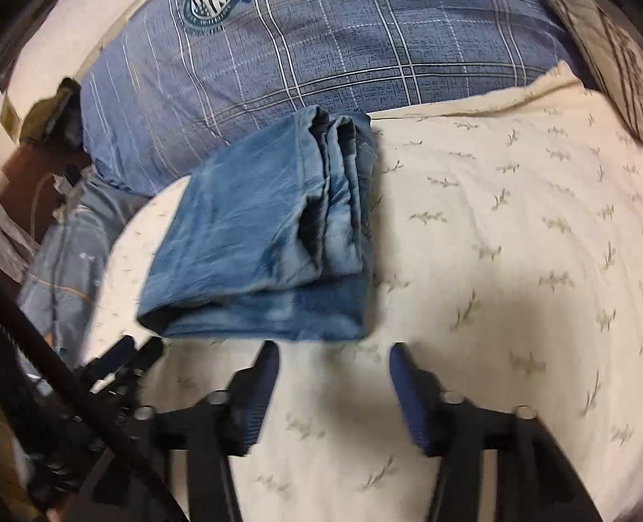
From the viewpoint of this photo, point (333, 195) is 6 inches away.
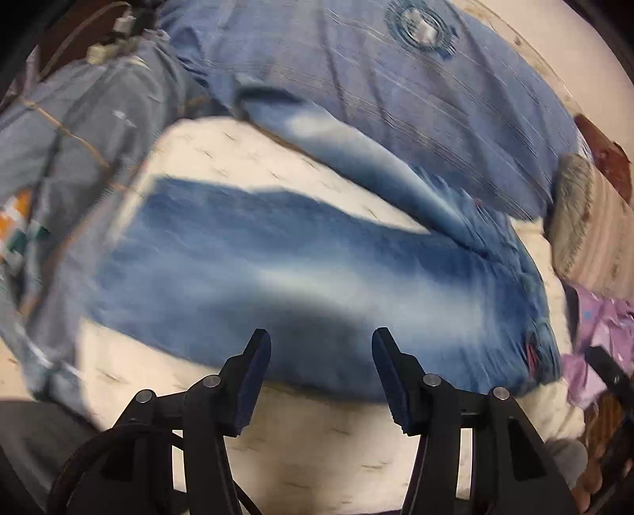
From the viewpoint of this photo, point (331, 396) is 7 inches away.
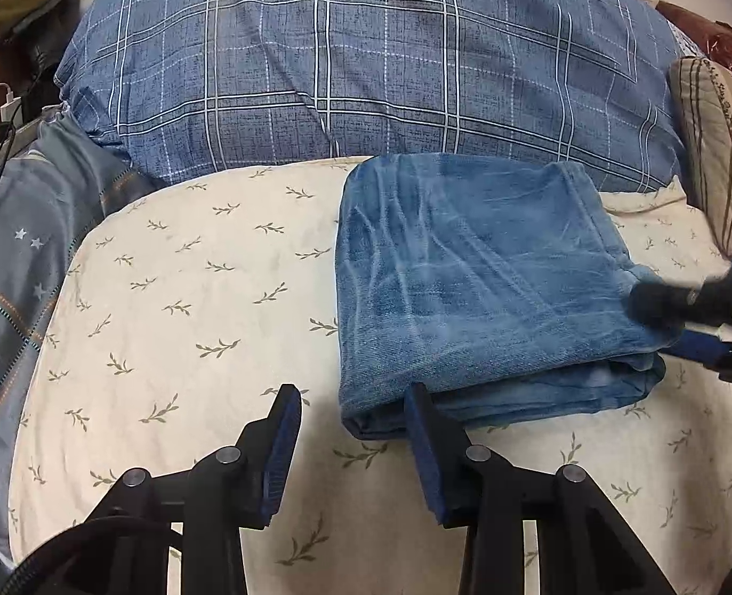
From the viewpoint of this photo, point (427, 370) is 5 inches away.
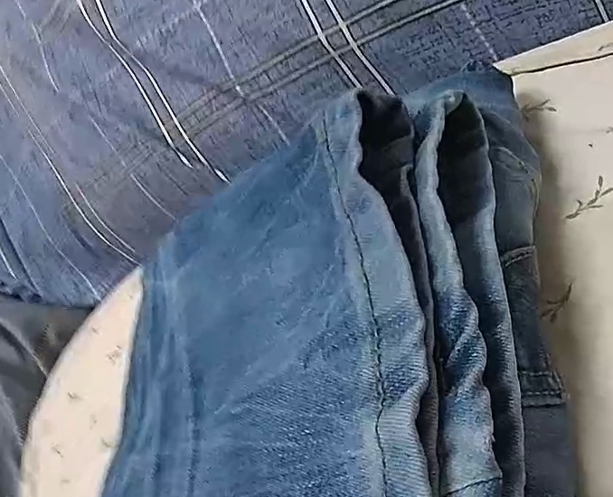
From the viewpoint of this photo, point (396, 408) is 5 inches away.
